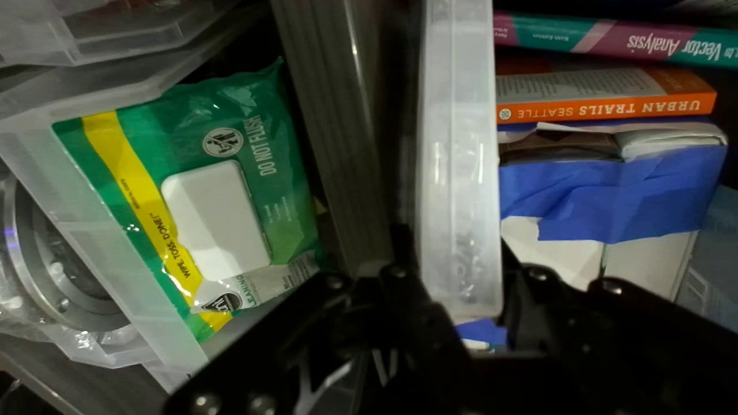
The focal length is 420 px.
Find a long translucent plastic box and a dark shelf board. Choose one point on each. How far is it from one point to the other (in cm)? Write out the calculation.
Long translucent plastic box: pixel (458, 161), depth ~ 14.3 cm
Dark shelf board: pixel (341, 132), depth ~ 16.2 cm
Difference across the image ~ 4.3 cm
Depth difference = 16.2 - 14.3 = 1.9 cm
Distance = sqrt(difference across the image**2 + depth difference**2) = sqrt(4.3**2 + 1.9**2) = 4.7 cm
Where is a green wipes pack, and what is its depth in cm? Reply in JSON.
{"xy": [219, 196], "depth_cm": 34.1}
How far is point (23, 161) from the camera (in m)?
0.267
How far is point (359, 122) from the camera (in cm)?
15.8
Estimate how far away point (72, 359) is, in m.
0.436
